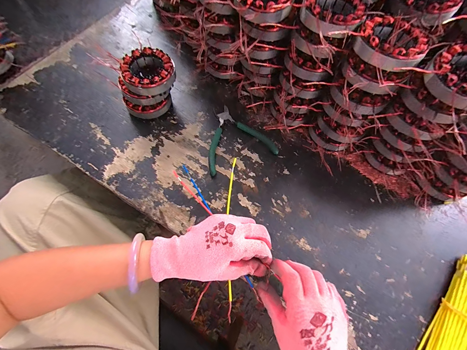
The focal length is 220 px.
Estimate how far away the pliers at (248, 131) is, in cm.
41.6
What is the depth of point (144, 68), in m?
0.352
